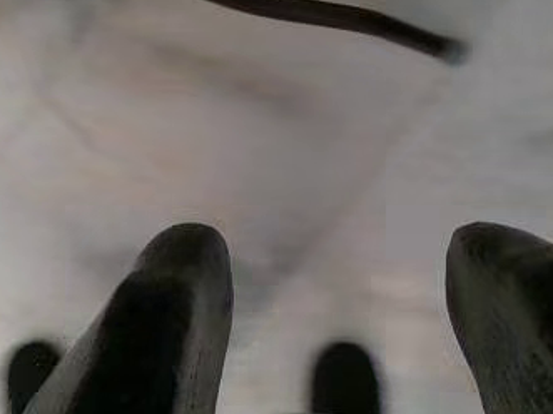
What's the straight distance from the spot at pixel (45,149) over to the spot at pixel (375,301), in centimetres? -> approximately 36.9 cm
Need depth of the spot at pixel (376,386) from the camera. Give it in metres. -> approximately 0.632 m
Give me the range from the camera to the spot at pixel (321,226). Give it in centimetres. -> approximately 65.4 cm
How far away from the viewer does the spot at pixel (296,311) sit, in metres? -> approximately 0.648 m
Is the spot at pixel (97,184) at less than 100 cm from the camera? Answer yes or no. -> yes
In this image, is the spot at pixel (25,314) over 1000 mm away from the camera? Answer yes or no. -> no
